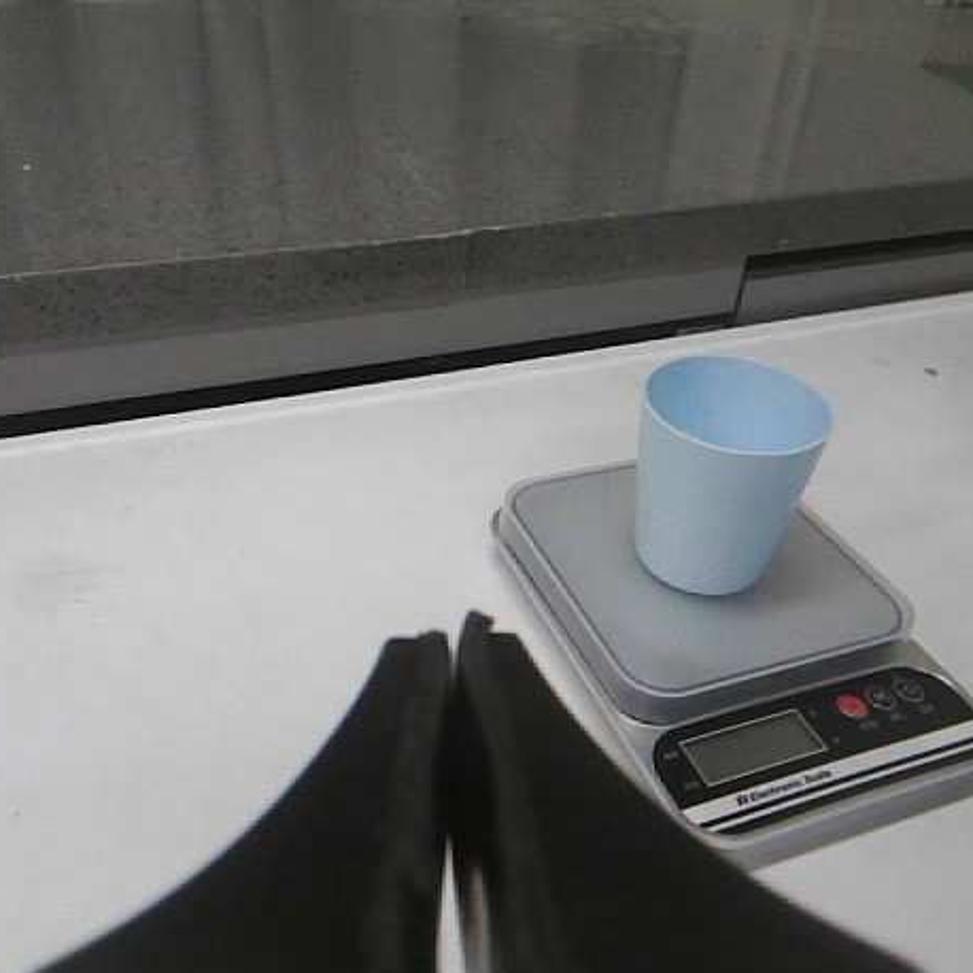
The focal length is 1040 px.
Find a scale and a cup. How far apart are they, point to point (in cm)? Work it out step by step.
Scale: at (784, 721), depth ≈ 41.3 cm
Cup: at (733, 430), depth ≈ 45.9 cm
Offset in the image plane ≈ 11.6 cm
Depth offset = 45.9 - 41.3 = 4.6 cm
Distance = √(offset in the image plane² + depth offset²) = √(11.6² + 4.6²) = 12.5 cm
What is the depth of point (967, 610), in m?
0.507
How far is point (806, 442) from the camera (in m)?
0.424
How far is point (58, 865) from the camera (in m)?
0.367
